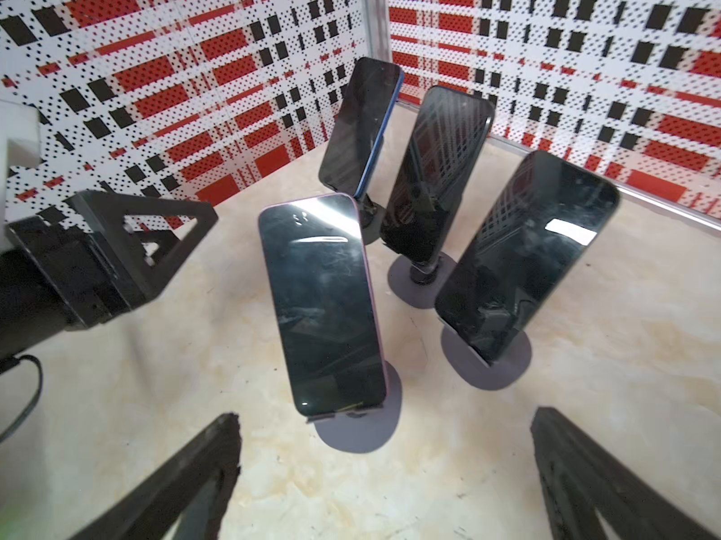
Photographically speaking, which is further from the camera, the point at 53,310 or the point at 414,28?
the point at 414,28

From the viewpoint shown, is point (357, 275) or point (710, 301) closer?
point (357, 275)

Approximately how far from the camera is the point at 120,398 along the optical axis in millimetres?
340

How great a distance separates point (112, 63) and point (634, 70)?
662 millimetres

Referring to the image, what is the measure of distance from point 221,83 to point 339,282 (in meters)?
0.445

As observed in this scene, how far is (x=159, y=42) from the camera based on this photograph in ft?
1.392

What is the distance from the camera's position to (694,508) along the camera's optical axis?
200mm

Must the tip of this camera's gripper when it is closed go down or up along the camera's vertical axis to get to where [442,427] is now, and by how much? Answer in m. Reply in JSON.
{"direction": "down", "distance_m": 0.081}

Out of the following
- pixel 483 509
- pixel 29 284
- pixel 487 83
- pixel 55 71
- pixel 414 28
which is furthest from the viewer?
pixel 414 28

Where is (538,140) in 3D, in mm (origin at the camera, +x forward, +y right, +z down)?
(493, 309, -210)

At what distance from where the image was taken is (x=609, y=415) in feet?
0.797

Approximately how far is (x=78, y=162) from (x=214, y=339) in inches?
12.20

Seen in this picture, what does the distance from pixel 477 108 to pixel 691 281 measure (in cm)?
29.7

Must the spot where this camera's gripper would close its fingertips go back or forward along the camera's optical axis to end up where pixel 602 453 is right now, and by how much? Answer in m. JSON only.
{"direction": "back", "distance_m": 0.027}

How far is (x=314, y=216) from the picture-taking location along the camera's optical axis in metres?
0.209

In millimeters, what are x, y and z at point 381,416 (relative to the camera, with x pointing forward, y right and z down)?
(279, 21, 125)

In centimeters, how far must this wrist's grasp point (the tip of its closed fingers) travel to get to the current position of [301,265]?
14.1

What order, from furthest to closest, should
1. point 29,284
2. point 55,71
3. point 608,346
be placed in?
point 55,71
point 608,346
point 29,284

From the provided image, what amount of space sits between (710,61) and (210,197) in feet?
2.357

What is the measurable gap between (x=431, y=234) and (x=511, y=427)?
0.174 metres

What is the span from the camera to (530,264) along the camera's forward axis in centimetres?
21.1

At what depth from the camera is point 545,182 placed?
0.671ft

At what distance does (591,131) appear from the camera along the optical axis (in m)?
0.424

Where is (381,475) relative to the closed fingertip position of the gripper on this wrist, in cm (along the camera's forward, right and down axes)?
(15.8, 1.1, 11.1)

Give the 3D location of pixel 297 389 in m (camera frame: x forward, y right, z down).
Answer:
(0.231, -0.045, 0.082)

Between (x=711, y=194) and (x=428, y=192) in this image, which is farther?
(x=711, y=194)

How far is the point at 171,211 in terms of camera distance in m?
0.226
